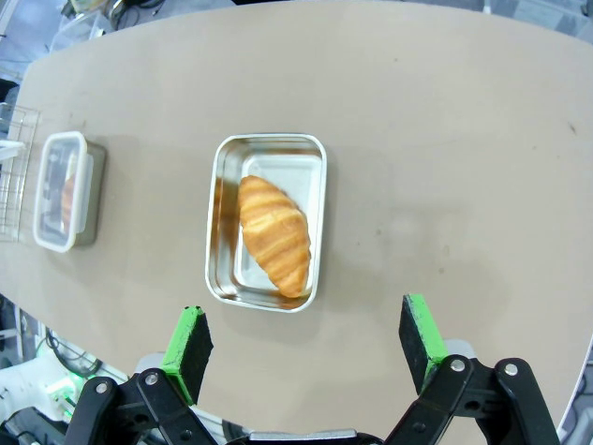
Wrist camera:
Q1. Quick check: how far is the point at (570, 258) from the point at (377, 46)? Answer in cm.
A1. 34.2

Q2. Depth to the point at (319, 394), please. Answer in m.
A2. 0.377

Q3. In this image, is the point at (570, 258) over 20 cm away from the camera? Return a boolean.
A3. true

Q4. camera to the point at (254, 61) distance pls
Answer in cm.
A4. 41.5

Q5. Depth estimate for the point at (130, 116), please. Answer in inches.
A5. 18.7

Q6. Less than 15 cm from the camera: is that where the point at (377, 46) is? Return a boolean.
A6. false

